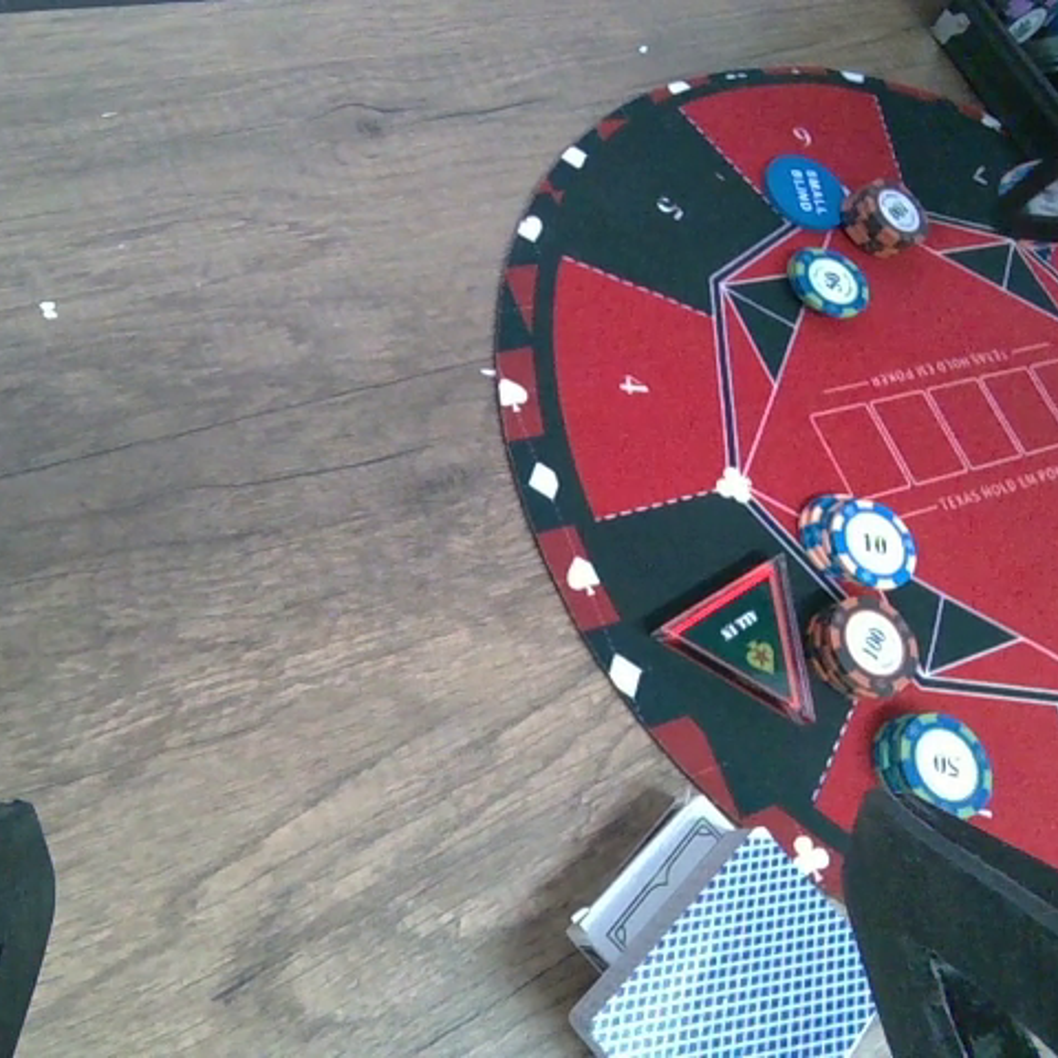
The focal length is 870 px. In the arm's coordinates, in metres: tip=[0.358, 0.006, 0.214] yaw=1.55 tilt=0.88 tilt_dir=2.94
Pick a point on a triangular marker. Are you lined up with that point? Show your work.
Triangular marker: at (739, 633)
Going straight down, the gripper lands at: (314, 904)
Error right in the image ~ 0.161 m
Error up in the image ~ 0.097 m
Image right, in the arm's axes = (cos(yaw), sin(yaw)) = (cos(1.55), sin(1.55)) = (0.021, 1.000)
Image up, in the arm's axes = (-sin(yaw), cos(yaw)) = (-1.000, 0.021)
Move = error right * image right + error up * image up = 0.161 * (0.021, 1.000) + 0.097 * (-1.000, 0.021) = (-0.094, 0.163) m
New position = tip + move = (0.358, 0.006) + (-0.094, 0.163) = (0.264, 0.169) m
Length of the move = sqrt((-0.094)**2 + 0.163**2) = 0.188 m
Lined up (within 0.02 m)? 0.188 >= 0.02, so no
